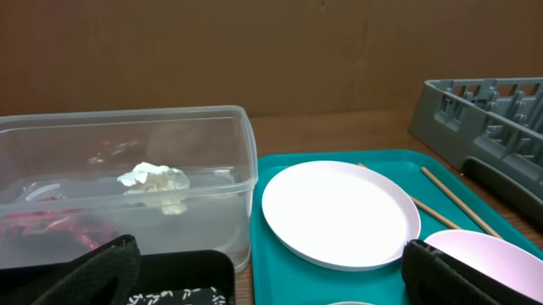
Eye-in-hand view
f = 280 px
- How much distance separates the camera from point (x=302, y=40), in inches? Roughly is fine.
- 22 in
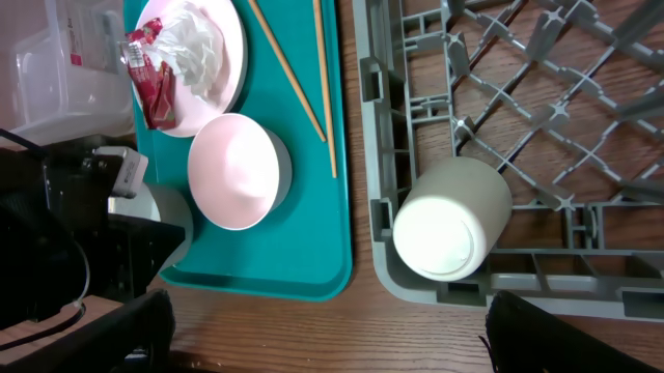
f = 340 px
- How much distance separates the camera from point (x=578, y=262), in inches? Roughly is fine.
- 10 in
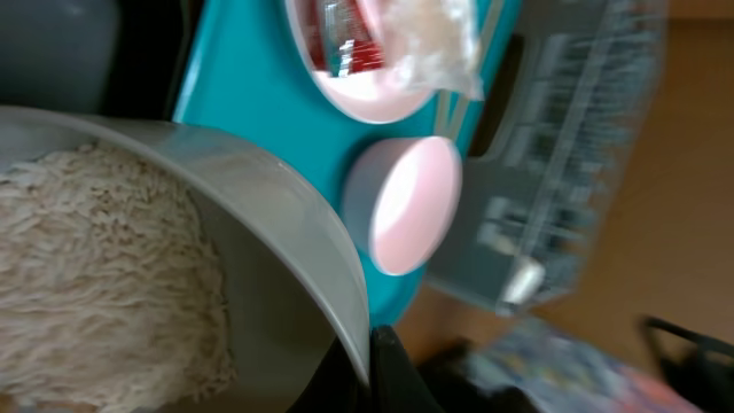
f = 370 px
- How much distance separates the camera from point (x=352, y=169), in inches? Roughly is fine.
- 12 in
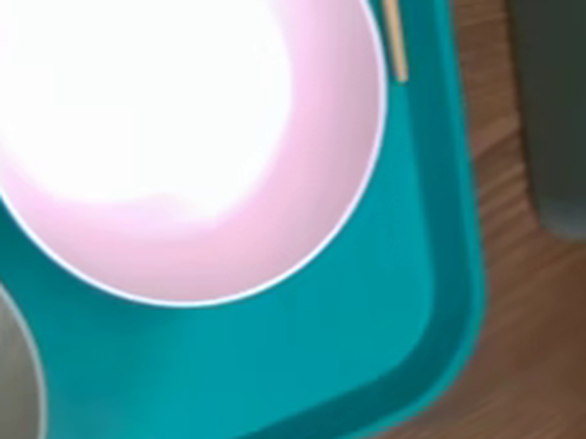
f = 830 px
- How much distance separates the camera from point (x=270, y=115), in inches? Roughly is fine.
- 11 in
